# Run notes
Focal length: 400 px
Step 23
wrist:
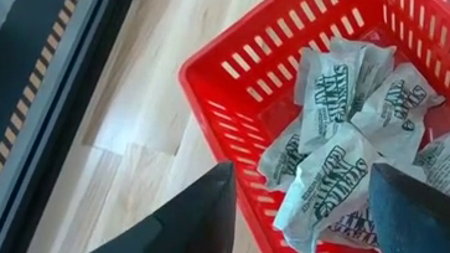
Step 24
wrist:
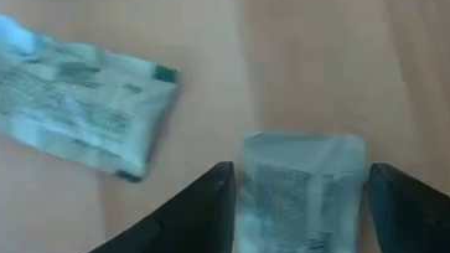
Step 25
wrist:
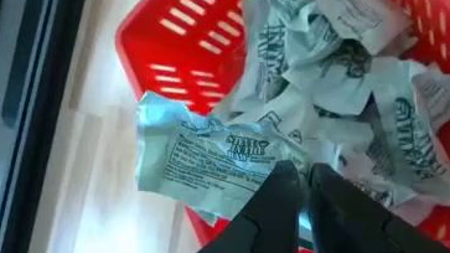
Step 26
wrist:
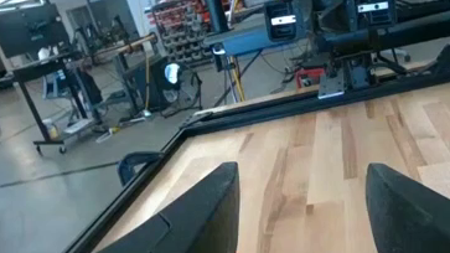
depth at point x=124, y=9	4418 mm.
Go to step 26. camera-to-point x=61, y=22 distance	3956 mm.
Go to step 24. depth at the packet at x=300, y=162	108 mm.
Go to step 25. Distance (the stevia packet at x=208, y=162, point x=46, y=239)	233 mm.
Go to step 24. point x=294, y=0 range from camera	112 mm.
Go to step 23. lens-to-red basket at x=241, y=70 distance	208 mm.
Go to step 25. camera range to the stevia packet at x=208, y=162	116 mm.
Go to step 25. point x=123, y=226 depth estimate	255 mm.
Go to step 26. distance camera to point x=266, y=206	500 mm.
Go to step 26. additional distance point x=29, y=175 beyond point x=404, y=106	2472 mm.
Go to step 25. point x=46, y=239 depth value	302 mm.
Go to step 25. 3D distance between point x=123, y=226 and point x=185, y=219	51 mm.
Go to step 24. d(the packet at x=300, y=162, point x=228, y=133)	21 mm.
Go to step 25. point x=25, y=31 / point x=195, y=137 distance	2286 mm.
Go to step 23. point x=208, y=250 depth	77 mm.
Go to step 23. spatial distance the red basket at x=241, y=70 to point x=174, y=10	118 mm.
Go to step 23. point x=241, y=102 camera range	221 mm.
